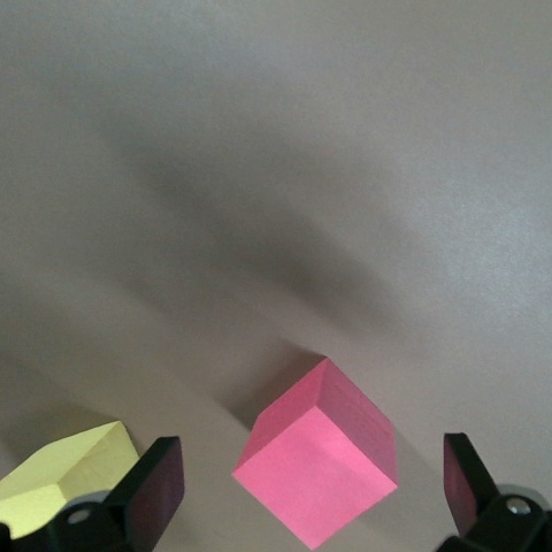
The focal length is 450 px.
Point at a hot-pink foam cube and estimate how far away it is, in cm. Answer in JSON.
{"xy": [319, 466], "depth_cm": 21.7}
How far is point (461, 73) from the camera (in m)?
0.233
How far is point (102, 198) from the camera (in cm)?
25.7
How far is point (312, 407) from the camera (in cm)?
21.4
